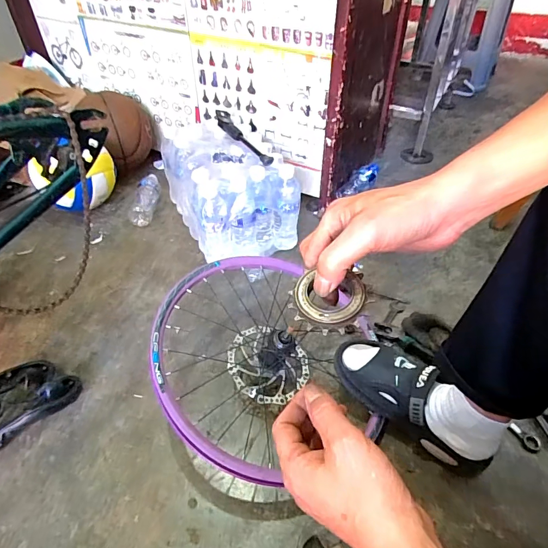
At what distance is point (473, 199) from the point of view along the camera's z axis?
0.951 ft

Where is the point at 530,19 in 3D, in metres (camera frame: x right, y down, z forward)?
(1.282, -1.271, 1.969)

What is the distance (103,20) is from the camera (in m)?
1.12

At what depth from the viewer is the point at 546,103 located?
284mm

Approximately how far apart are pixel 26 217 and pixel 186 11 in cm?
73.7

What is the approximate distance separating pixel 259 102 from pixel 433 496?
36.97 inches

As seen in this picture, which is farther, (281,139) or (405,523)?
(281,139)

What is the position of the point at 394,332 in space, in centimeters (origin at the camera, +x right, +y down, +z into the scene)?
(24.1, 11.8, 79.0)

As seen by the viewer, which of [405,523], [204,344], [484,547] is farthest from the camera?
[204,344]

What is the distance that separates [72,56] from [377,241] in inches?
54.43

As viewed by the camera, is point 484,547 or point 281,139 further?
point 281,139

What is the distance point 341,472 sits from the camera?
0.855 ft

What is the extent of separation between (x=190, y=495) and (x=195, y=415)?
130mm

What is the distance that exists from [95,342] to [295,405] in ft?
1.94

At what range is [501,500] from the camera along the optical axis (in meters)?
0.58

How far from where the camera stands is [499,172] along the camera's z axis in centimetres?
28.3

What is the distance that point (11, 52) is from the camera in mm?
1316

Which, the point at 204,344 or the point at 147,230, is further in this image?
the point at 147,230

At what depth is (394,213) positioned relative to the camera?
289 mm

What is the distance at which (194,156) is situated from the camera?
35.32 inches

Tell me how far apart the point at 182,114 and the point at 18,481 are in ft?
3.27

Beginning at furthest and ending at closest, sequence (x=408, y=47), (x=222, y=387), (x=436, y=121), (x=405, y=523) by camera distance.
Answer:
(x=408, y=47), (x=436, y=121), (x=222, y=387), (x=405, y=523)

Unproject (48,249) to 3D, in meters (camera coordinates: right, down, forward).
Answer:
(-0.555, -0.061, 0.971)
